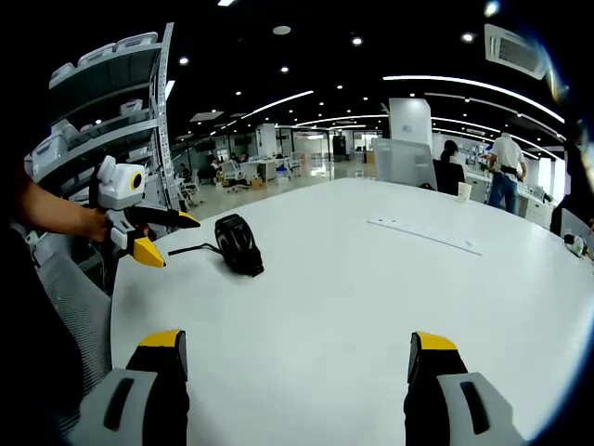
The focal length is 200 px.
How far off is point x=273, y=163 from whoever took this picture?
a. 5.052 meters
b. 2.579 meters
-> a
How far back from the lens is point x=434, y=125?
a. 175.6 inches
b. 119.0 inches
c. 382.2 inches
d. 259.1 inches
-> a
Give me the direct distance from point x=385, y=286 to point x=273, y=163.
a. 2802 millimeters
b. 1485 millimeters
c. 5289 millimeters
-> c
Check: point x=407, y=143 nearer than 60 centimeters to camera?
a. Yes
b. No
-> b
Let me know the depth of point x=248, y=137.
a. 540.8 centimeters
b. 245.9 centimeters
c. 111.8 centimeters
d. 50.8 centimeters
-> a
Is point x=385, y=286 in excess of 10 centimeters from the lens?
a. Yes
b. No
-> a
